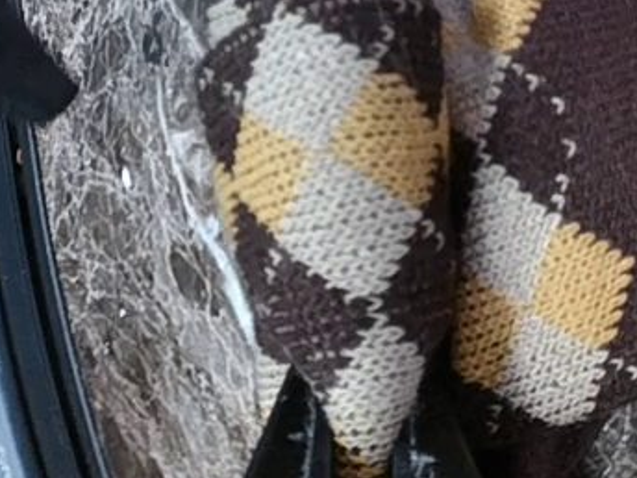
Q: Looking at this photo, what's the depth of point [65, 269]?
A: 17.2cm
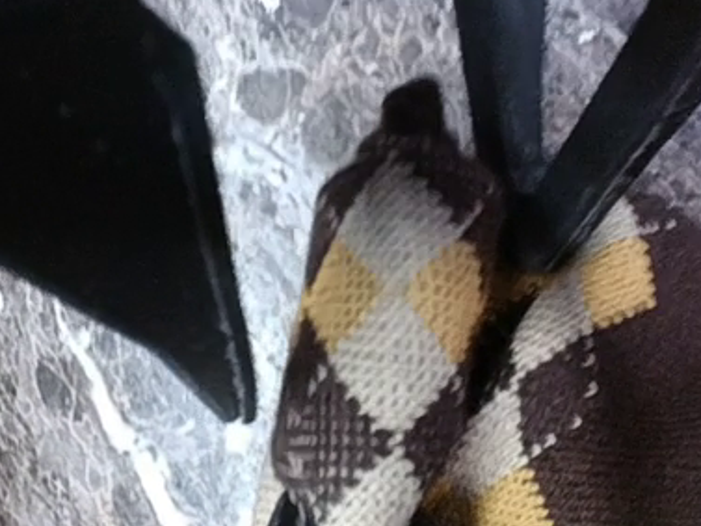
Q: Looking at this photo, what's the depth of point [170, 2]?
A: 14.1cm
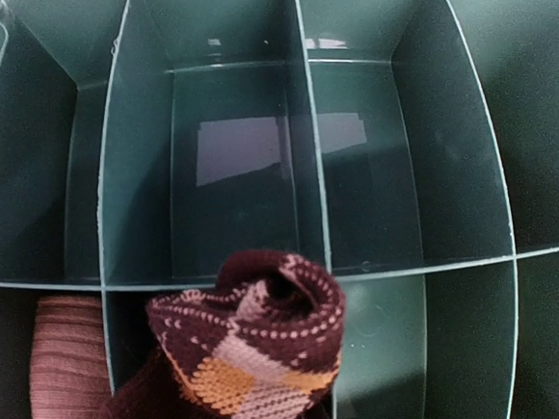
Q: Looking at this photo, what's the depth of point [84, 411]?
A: 9.3cm
